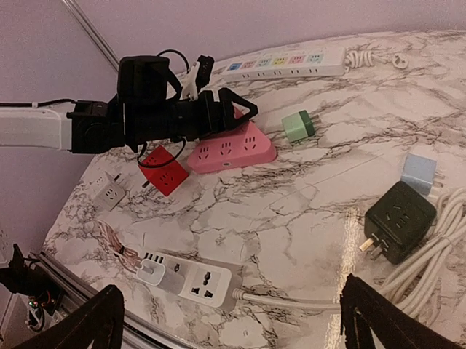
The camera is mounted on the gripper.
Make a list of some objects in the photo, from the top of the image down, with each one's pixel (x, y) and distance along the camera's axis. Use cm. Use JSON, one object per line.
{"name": "white power strip", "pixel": [329, 61], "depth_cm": 43.9}
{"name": "green plug adapter", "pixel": [298, 126], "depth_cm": 37.2}
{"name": "red plug adapter", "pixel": [166, 178], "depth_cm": 43.0}
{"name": "white plug adapter", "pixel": [105, 193], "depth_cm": 47.9}
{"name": "black power adapter", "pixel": [397, 222], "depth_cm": 19.3}
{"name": "white plug adapter", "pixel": [152, 273], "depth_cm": 26.4}
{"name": "white power strip", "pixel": [212, 286], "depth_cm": 27.0}

